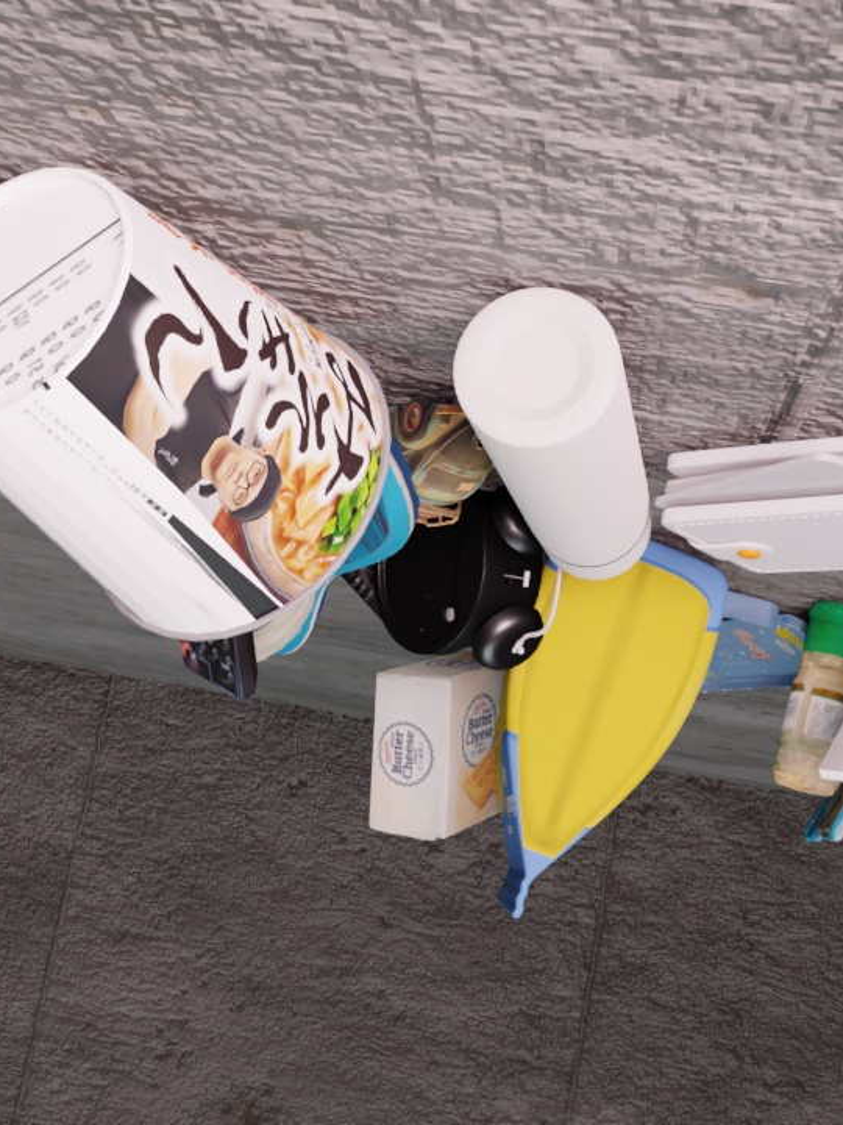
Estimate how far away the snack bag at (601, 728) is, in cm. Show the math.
Endpoints: (701, 560), (509, 911)
Physical span: about 22.4 cm
Span in pixels = sqrt((701 - 509)^2 + (911 - 560)^2) = 400 px
Focal length: about 1430 px
Distance = focal length * physical span / span in pixels = 1430 * 22.4 / 400 = 80.1 cm
